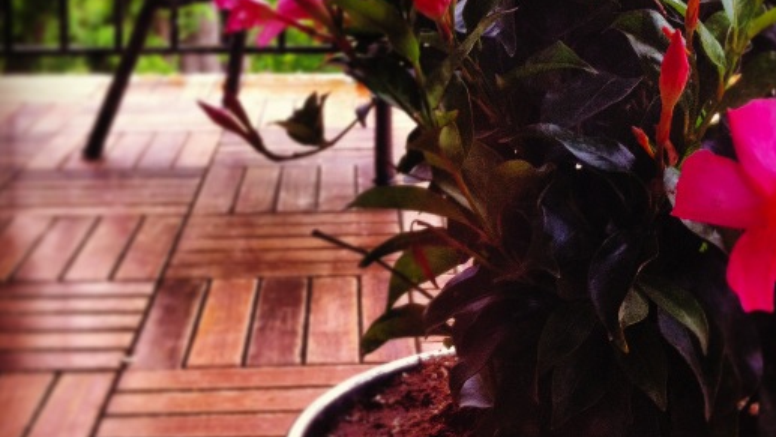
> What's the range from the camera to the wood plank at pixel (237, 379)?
Maybe 1.79m.
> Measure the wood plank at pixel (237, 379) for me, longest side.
Approximately 0.25m.
